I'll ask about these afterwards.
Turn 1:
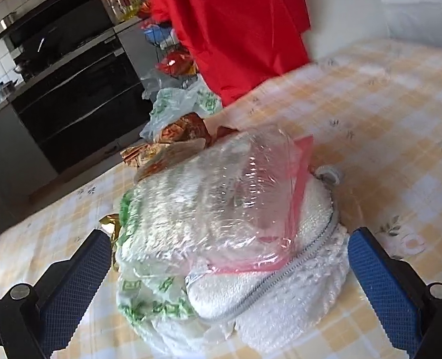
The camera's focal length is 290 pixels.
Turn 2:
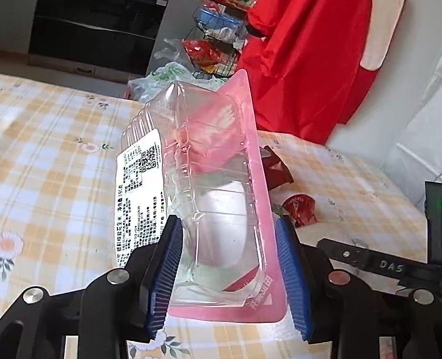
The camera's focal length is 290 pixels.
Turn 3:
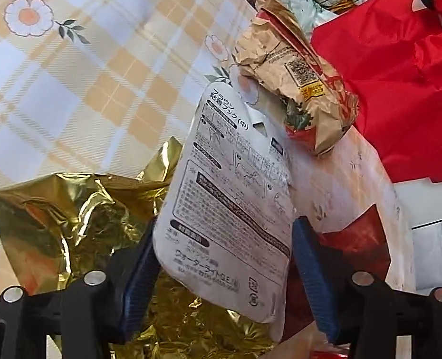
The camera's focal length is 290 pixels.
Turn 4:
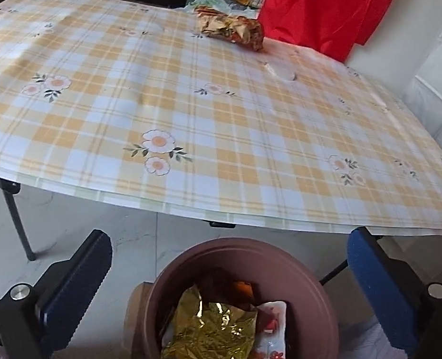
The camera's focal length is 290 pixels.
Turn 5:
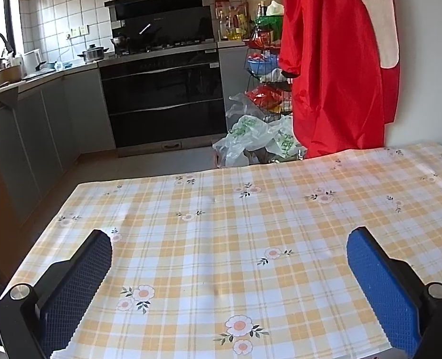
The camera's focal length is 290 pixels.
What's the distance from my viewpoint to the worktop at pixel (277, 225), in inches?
23.2 inches, roughly.
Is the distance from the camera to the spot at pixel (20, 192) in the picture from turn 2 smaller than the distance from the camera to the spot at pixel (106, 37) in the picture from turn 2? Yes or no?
yes
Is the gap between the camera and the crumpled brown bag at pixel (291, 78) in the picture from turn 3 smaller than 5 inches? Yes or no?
no
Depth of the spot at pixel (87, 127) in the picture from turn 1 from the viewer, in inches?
75.0 inches or so.
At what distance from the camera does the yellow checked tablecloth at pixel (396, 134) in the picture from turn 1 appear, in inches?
About 14.3 inches.
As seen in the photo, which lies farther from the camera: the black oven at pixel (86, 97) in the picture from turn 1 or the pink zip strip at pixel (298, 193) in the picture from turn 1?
Looks like the black oven.
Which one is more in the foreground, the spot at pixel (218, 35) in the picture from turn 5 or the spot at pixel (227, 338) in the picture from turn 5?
That's the spot at pixel (227, 338) in the picture from turn 5.
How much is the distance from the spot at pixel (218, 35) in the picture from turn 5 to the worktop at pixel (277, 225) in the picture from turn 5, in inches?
It's about 84.0 inches.
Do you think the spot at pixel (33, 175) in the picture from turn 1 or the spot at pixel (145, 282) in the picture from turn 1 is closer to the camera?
The spot at pixel (145, 282) in the picture from turn 1 is closer to the camera.
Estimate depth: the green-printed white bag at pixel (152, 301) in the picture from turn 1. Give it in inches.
Around 10.5 inches.
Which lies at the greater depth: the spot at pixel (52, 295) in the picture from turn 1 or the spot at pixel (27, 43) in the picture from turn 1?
The spot at pixel (27, 43) in the picture from turn 1 sits farther back.
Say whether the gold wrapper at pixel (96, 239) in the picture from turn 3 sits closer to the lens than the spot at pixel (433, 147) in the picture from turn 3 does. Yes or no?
yes
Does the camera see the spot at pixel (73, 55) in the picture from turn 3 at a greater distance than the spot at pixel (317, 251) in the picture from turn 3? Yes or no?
yes
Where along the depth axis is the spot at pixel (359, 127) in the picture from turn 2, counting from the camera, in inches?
Estimated at 31.9 inches.
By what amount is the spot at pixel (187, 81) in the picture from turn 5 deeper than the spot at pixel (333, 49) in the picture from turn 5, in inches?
My estimate is 54.2 inches.
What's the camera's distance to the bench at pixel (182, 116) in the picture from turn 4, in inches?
14.7 inches.
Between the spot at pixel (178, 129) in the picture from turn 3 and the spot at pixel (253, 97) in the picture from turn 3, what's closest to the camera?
The spot at pixel (178, 129) in the picture from turn 3, I think.
